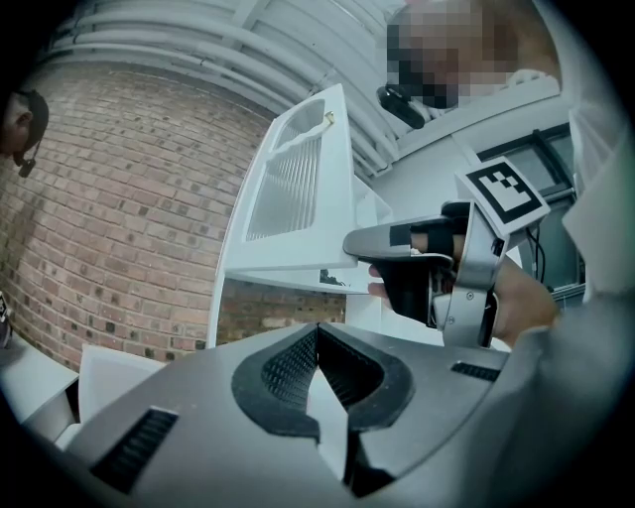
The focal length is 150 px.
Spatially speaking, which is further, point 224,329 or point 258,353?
point 224,329

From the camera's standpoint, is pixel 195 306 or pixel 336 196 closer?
pixel 336 196

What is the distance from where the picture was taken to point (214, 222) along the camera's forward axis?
0.582m

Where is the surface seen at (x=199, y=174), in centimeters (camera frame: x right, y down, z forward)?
(-55.4, -37.0, 55.4)

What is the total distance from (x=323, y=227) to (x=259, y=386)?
17.6 centimetres

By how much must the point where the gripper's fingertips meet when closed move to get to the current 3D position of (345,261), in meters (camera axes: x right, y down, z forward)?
(0.024, -0.043, 0.056)

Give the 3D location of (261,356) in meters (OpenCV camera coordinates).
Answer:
(-0.028, 0.052, 0.063)

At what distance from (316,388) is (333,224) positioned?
2.563 ft

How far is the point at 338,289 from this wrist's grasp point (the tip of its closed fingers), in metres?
0.469

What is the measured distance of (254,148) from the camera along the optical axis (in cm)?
77.6

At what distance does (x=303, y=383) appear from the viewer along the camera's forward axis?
82 mm

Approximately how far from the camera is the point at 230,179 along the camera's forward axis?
656 millimetres

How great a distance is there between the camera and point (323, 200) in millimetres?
209

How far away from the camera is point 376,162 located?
134.5 cm

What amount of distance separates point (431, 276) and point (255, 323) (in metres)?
0.691

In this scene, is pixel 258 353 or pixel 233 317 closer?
pixel 258 353

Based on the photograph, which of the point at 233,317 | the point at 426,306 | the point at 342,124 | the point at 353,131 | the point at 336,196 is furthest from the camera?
the point at 353,131

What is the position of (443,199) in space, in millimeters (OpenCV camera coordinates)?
(1109, -462, 1056)

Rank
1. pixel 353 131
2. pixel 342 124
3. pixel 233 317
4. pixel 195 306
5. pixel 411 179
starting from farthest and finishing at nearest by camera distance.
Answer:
pixel 411 179, pixel 353 131, pixel 233 317, pixel 195 306, pixel 342 124

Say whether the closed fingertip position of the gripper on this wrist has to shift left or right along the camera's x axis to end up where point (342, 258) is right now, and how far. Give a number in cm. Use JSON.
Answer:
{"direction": "right", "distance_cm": 2.1}

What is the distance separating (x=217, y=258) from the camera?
1.861 ft

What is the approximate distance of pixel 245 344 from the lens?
7.2 cm

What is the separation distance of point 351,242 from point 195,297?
2.082 feet

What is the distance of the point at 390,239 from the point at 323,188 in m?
0.137

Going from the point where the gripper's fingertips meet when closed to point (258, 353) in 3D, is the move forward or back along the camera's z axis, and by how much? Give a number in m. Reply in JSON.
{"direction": "back", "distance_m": 0.045}

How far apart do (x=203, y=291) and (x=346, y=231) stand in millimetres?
617

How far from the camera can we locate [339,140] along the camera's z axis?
0.232m
